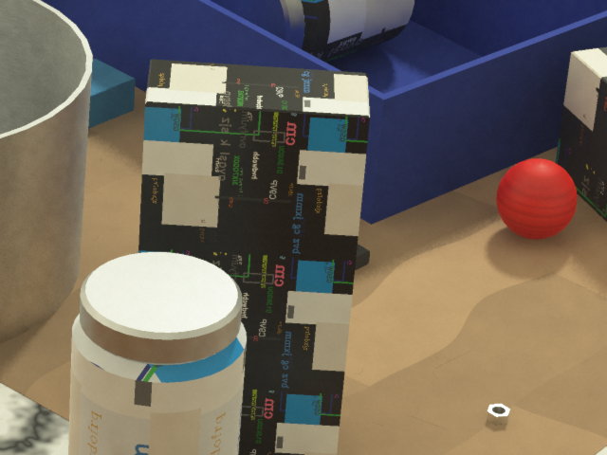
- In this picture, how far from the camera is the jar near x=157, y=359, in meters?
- About 0.94m.
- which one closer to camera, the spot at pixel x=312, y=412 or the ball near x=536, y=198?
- The spot at pixel x=312, y=412 is in front.
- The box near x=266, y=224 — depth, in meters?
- Depth: 1.04m.
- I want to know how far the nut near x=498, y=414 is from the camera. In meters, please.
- That's 1.15m.
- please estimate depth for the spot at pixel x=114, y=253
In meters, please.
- It's roughly 1.26m from the lens.
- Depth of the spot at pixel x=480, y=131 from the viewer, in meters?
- That's 1.34m.
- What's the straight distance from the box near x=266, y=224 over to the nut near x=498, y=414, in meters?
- Looks like 0.17m.
